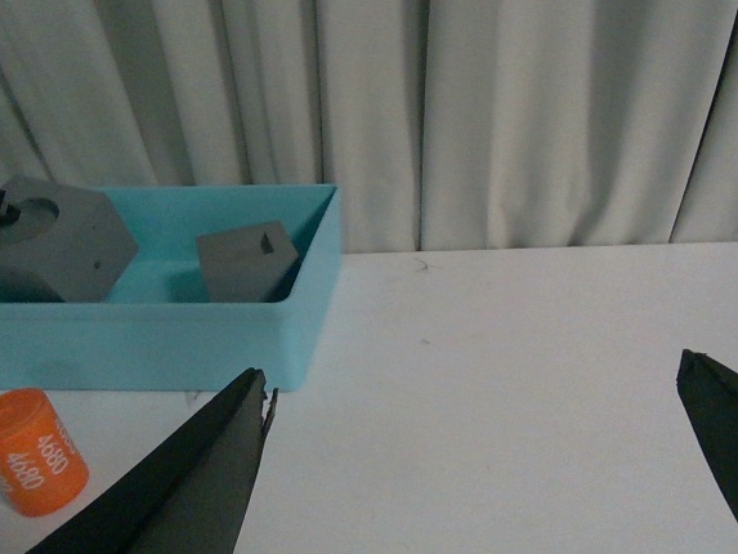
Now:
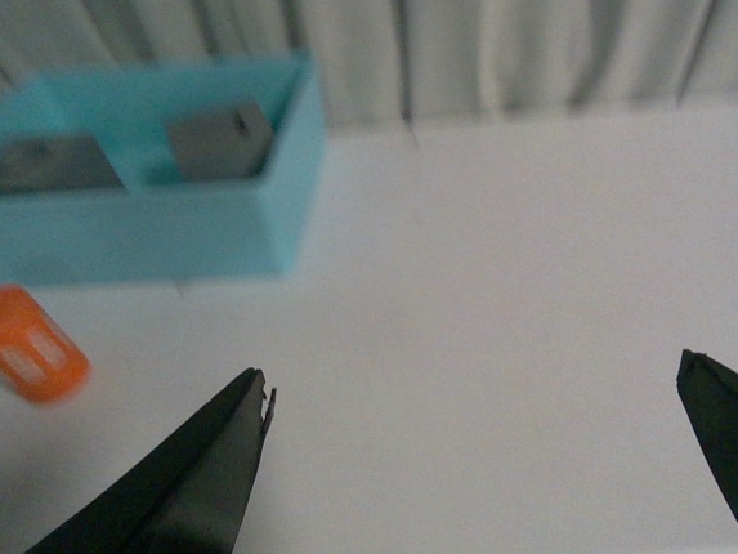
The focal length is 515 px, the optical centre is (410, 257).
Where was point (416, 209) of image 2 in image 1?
[424, 333]
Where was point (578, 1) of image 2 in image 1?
[579, 155]
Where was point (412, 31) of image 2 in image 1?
[430, 170]
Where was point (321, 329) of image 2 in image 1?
[326, 450]
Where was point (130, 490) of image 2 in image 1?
on the gripper
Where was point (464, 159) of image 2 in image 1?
[471, 287]
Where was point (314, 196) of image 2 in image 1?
[326, 314]
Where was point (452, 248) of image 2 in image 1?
[458, 374]
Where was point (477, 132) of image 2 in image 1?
[483, 261]
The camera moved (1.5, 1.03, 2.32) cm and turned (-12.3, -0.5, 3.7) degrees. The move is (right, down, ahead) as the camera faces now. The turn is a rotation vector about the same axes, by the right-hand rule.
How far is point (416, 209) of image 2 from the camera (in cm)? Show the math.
Match in image 1: (424, 333)
Lens distortion: small
With the camera's turn undone = (424, 333) rotated by (12.3, 0.5, -3.7) degrees = (430, 221)
Parallax in x = 430 − 416 = 14 px
Pixels from centre = 430 − 410 = 20 px
Depth = (focal length × move right − pixels from centre × move ahead) / parallax = (515 × 1.5 − 20 × 2.32) / 14 = (772.5 − 46.4) / 14 = 726.1 / 14 = 51.9 cm
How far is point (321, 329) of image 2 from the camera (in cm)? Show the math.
Match in image 1: (326, 450)
Lens distortion: small
With the camera's turn undone = (326, 450) rotated by (12.3, 0.5, -3.7) degrees = (344, 336)
Parallax in x = 344 − 321 = 23 px
Pixels from centre = 344 − 410 = -66 px
Depth = (focal length × move right − pixels from centre × move ahead) / parallax = (515 × 1.5 − (-66) × 2.32) / 23 = (772.5 − (-153.12)) / 23 = 925.62 / 23 = 40.2 cm
